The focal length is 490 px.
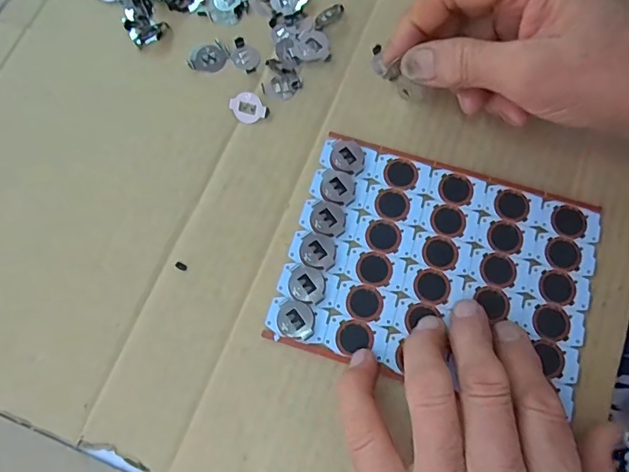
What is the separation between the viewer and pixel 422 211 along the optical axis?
25.6cm

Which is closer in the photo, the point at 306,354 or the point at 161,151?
the point at 306,354

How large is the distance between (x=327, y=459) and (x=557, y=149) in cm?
20.2

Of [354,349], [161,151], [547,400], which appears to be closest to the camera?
[547,400]

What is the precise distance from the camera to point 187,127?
27.5 centimetres

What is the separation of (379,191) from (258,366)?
0.109 metres

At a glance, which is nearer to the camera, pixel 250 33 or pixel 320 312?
pixel 320 312

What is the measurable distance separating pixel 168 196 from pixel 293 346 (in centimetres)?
10.5

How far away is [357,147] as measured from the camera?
10.35 inches

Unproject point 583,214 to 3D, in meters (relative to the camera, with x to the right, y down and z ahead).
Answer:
(0.140, -0.011, 0.255)

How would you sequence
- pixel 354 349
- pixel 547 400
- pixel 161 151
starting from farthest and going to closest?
pixel 161 151 > pixel 354 349 > pixel 547 400

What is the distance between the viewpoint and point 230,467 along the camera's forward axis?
22.2cm

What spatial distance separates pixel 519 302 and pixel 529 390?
2.24 inches

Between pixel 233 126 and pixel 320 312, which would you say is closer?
pixel 320 312

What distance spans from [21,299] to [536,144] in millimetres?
282

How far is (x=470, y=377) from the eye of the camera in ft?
0.624

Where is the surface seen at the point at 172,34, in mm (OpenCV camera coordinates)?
(-84, -120, 290)

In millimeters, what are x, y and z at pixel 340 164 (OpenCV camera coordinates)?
(14, -38, 260)

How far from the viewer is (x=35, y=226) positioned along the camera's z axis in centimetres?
25.8

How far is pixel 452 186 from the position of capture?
25.9cm

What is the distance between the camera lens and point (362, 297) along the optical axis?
0.800 feet

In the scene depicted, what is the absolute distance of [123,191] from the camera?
0.868 feet

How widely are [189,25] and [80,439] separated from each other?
23.1cm
